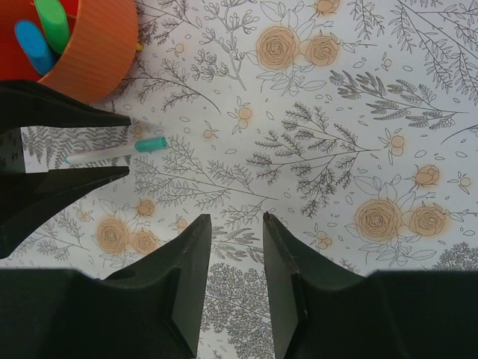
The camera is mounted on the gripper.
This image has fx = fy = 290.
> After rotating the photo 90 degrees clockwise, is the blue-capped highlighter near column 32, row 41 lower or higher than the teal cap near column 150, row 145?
Higher.
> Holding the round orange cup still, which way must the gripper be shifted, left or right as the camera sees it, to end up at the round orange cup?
Left.
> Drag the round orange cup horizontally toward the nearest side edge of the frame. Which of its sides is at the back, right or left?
Right.
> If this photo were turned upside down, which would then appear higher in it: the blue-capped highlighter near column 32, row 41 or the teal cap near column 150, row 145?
The teal cap.
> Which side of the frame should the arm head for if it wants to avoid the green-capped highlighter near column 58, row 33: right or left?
Right.
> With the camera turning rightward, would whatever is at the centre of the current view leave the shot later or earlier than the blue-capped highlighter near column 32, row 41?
Later.
